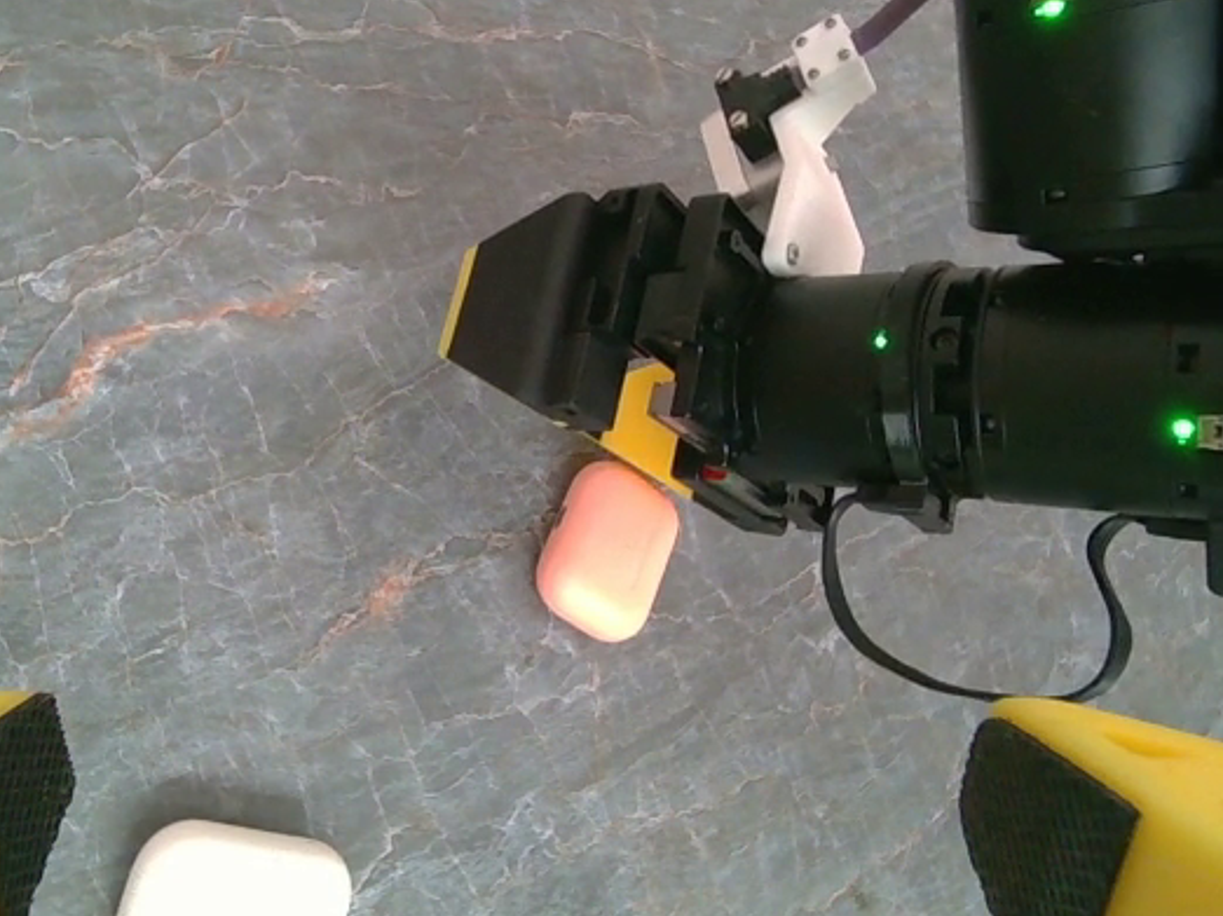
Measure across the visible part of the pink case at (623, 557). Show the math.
Physical size ~ 4.3 cm
Endpoints: (555, 528), (663, 574)
Size in the image = sqrt((663 - 555)**2 + (574 - 528)**2) = 117 px
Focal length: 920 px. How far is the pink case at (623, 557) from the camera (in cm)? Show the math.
Depth = focal length * physical size / size in the image = 920 * 4.3 / 117 = 33.8 cm
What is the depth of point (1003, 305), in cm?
20.0
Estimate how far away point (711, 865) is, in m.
0.335
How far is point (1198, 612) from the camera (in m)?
0.542
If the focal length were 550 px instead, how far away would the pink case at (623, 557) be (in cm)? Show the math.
Depth = focal length * physical size / size in the image = 550 * 4.3 / 117 = 20.2 cm
